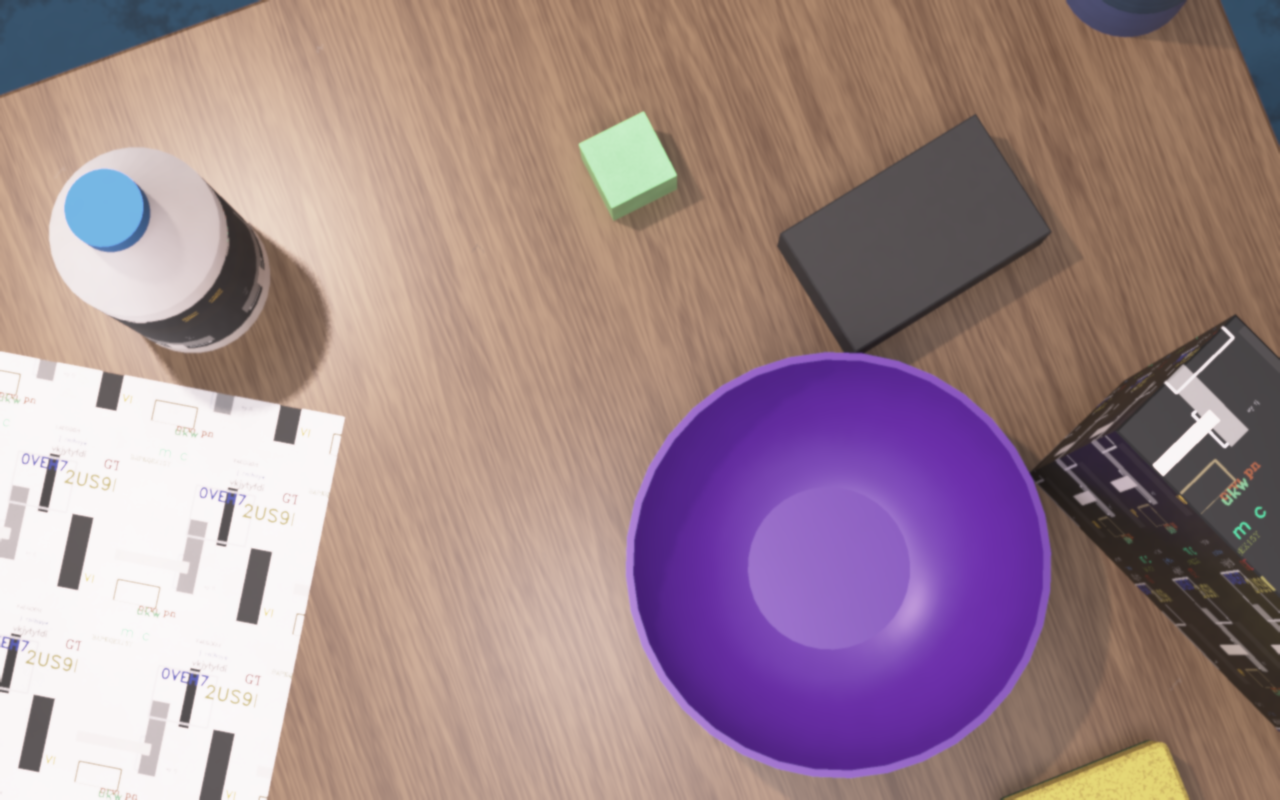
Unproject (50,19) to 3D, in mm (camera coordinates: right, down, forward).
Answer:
(-455, -293, 1851)

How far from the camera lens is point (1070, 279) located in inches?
42.19

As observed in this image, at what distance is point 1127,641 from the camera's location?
1055mm

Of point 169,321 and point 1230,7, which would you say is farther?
point 1230,7

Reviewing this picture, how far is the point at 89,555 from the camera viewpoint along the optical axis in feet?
3.50

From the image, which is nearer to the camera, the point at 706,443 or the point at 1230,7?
the point at 706,443

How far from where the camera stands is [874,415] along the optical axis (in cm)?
104.2

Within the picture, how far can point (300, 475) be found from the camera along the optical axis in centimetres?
106.8

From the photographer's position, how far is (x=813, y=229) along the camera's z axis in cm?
103.9

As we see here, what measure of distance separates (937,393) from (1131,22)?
19.3 cm

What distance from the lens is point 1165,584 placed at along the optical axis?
998 mm

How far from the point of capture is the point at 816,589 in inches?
41.54

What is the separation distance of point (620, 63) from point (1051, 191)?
0.20 meters

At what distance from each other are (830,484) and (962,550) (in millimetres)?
65

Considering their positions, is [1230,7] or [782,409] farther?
[1230,7]

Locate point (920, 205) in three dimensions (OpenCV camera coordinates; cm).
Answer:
(12.1, -8.4, 104.0)

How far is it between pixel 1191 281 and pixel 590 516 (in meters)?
0.29
